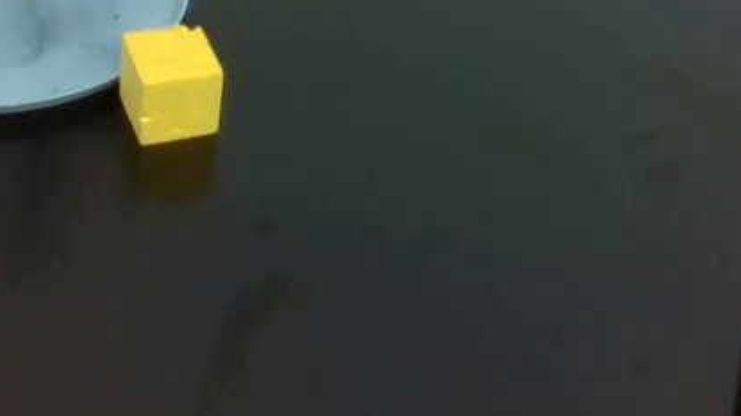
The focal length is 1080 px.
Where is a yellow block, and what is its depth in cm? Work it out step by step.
Pixel: (172, 83)
Edges: (163, 29), (180, 140)
Apparent size = sqrt((180 - 163)^2 + (140 - 29)^2) = 112 px
Real size: about 4.6 cm
Distance from the camera = focal length * real size / apparent size = 1080 * 4.6 / 112 = 44.4 cm
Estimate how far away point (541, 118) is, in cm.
48.9
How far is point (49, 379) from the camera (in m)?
0.34
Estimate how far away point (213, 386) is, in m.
0.35
